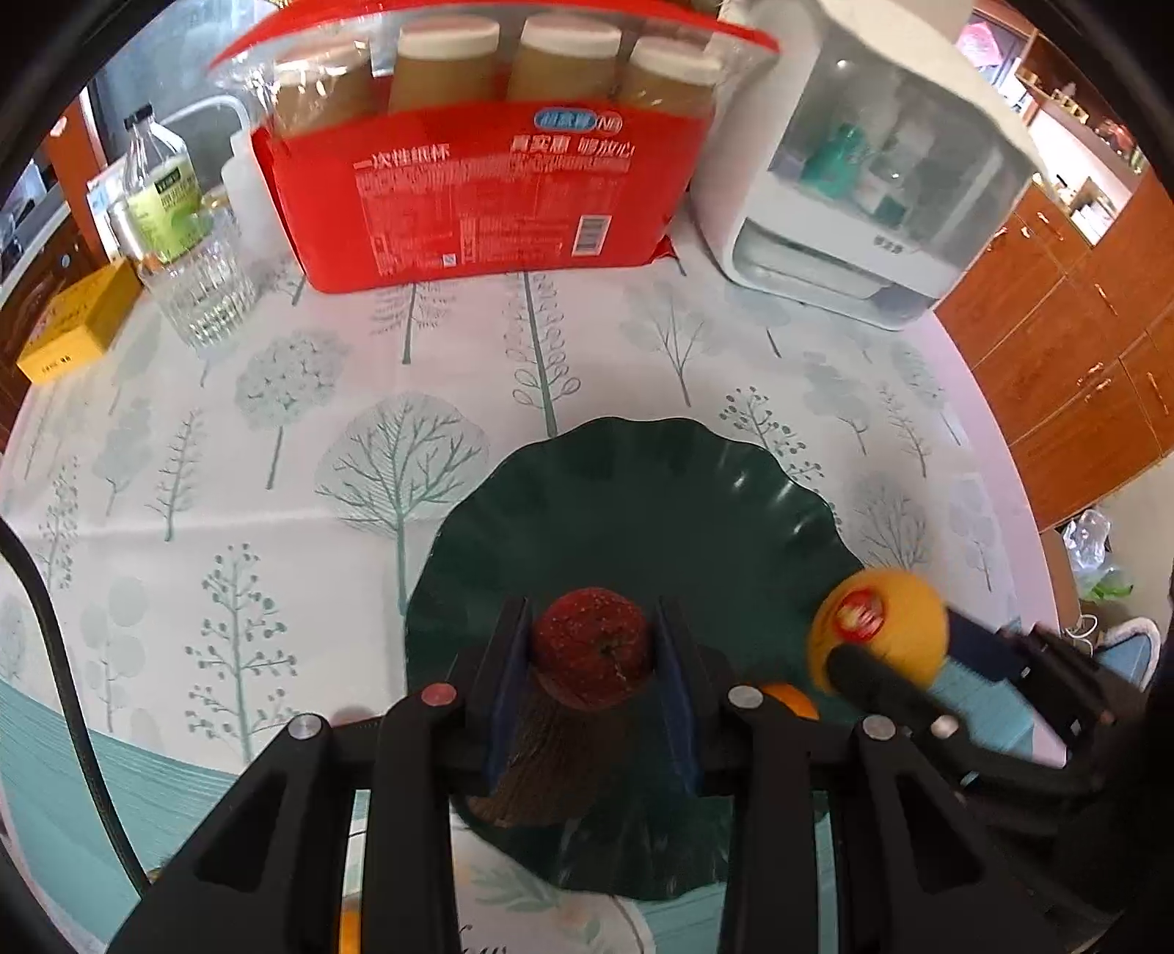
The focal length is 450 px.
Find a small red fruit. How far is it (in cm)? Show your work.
Location: (588, 643)
Opposite edges: (532, 654), (649, 642)
Size in pixels = sqrt((649 - 532)^2 + (654 - 642)^2) = 118 px
Actual size ≈ 2.9 cm
Distance = focal length * actual size / size in pixels = 450 * 2.9 / 118 = 11.1 cm
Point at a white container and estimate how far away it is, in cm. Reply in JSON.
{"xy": [813, 180], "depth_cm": 23.6}
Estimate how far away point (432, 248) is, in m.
0.258
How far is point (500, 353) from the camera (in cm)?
27.1
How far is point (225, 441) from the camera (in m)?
0.217
